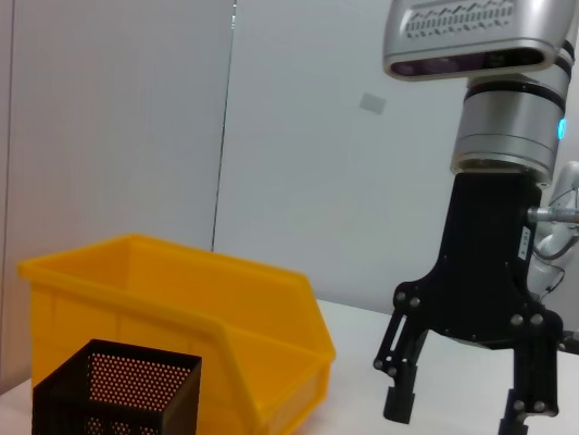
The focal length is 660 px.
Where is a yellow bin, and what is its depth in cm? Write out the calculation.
Pixel: (244, 315)
Endpoints: (32, 308), (327, 378)
Size in the image = √((327 - 32)² + (378 - 308)²) = 303 px
Actual size ≈ 23.8 cm
Depth = focal length · actual size / size in the image = 660 · 23.8 / 303 = 51.8 cm
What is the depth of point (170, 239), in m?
0.82
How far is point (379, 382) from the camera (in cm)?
64.4
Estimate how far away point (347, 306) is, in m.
0.86
